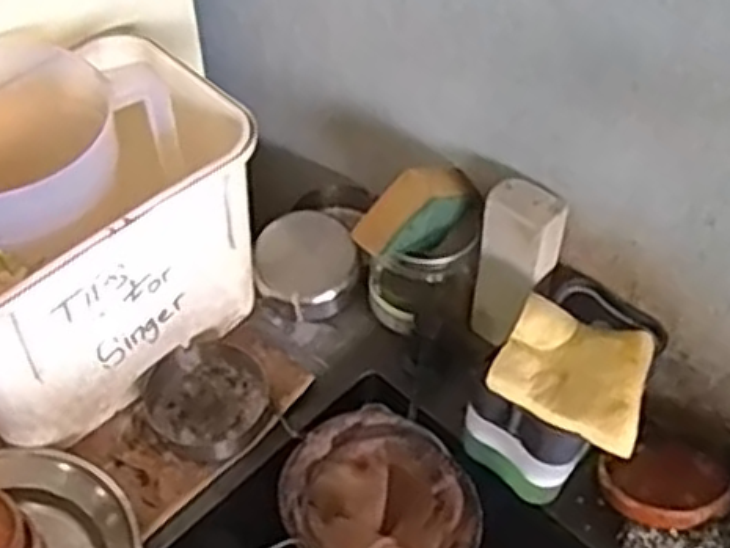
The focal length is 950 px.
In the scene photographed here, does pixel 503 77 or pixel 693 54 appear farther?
pixel 503 77

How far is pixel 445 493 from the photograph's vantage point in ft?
2.41

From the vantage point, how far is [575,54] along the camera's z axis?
63.8 cm

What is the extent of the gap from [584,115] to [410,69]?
0.17m

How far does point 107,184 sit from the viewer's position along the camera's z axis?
684mm

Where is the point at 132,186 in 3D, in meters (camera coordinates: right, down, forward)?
(-0.178, -0.067, 0.714)

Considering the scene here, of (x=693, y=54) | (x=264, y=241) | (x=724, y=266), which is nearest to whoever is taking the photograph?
(x=693, y=54)

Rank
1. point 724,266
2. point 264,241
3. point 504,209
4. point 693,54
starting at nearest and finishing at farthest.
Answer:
point 693,54 < point 724,266 < point 504,209 < point 264,241

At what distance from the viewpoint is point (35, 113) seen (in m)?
0.73

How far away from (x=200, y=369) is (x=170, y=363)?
0.03 m

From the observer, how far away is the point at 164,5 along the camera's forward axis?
2.667 feet

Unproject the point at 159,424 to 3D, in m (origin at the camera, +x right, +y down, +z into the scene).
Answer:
(-0.171, 0.125, 0.777)

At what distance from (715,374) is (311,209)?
38.1 cm

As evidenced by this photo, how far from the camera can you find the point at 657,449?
76.6cm

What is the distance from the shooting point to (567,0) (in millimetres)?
616

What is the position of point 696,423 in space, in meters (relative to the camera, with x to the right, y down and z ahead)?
(0.262, 0.119, 0.768)

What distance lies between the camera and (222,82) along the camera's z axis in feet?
3.21

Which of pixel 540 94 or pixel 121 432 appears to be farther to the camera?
pixel 121 432

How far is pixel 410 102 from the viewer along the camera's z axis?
807 mm

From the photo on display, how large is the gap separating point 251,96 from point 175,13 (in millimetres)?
157

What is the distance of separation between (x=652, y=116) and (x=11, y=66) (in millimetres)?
473

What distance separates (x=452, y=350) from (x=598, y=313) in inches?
5.46

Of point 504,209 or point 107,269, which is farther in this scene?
point 504,209
